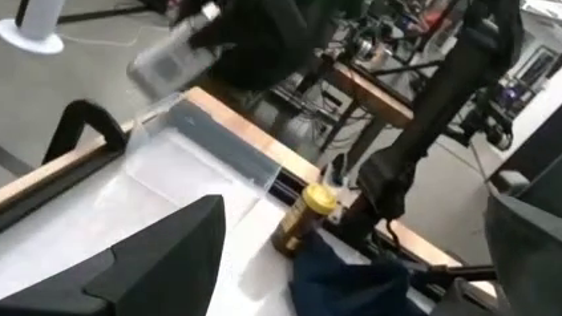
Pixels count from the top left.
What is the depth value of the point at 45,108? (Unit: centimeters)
193.0 centimeters.
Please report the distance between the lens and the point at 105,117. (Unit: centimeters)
59.2 centimeters.
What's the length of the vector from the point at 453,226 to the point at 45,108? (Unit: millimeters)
2549 millimeters.
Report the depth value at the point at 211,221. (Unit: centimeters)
9.8 centimeters.
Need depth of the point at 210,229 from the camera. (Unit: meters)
0.097 meters.
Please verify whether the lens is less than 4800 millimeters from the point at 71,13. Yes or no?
Yes.
